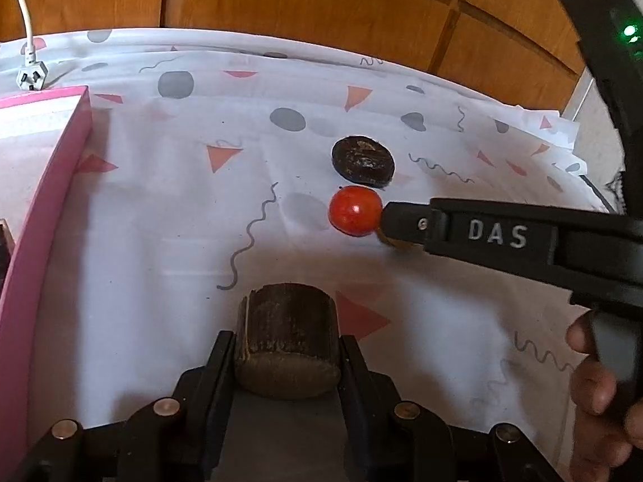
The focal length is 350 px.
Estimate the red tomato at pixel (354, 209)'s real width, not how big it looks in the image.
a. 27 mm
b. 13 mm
a
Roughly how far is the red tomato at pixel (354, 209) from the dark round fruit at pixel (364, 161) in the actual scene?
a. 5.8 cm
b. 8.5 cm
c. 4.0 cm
a
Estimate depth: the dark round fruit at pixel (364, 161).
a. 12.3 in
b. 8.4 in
b
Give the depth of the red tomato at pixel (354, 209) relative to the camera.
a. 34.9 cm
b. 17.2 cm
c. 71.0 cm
b
